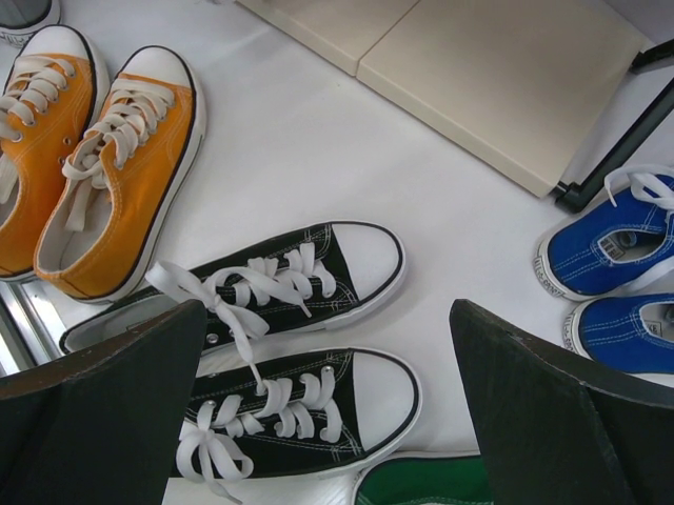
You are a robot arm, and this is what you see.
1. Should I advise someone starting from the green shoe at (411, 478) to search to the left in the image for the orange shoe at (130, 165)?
Yes
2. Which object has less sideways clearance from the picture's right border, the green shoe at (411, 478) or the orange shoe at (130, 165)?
The green shoe
